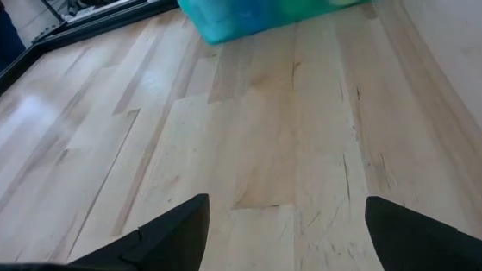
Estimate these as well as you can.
pre-approach gripper alignment for the tray seen at [235, 20]: Left by 1.7 inches / up by 3.8 inches
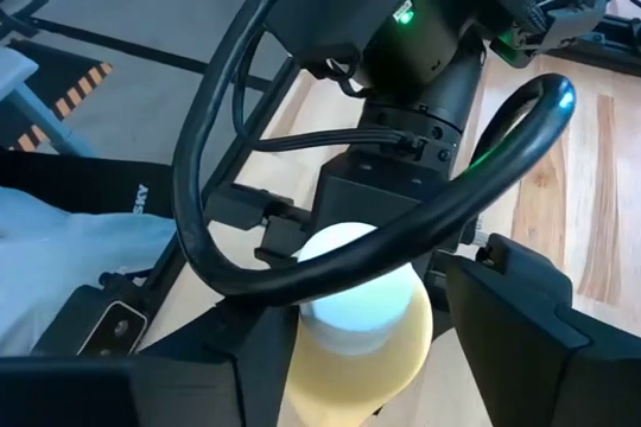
pre-approach gripper alignment for the yellow shoulder seen at [360, 357]: Left by 0.3 inches / down by 0.6 inches
